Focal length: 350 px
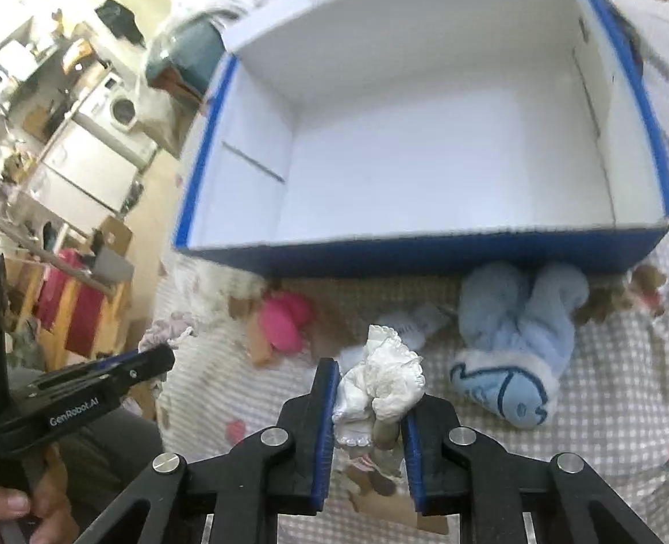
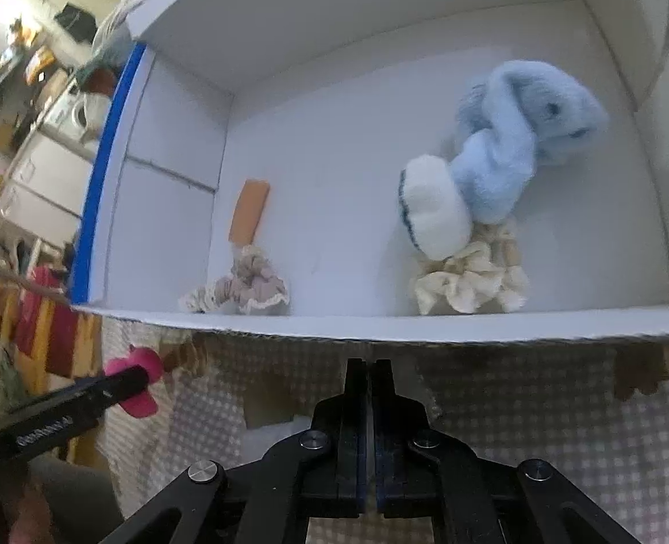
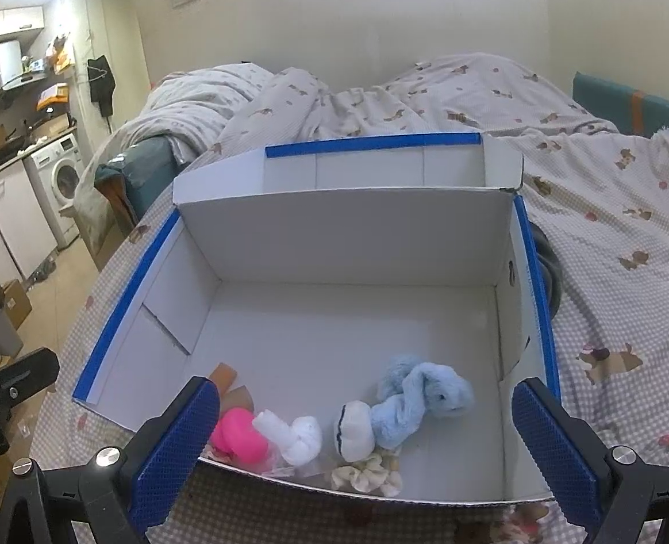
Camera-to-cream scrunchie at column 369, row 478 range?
22.7 cm

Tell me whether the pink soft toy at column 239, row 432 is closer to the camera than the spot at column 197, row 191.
yes

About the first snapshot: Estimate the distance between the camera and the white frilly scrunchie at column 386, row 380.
8.9 cm

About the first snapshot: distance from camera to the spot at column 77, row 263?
169.8 cm

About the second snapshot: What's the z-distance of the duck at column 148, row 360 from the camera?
21.7 cm

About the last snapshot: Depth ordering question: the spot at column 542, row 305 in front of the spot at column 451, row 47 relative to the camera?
yes

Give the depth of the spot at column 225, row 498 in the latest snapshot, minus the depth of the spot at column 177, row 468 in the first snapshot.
18.0 cm

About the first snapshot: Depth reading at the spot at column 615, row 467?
12.2 cm

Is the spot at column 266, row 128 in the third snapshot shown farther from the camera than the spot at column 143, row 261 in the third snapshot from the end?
no

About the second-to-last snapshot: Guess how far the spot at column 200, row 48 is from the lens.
24.5 cm

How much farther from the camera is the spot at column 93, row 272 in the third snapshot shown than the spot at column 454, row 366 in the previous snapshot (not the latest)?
166.4 cm

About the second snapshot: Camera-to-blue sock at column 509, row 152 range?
11.8 cm

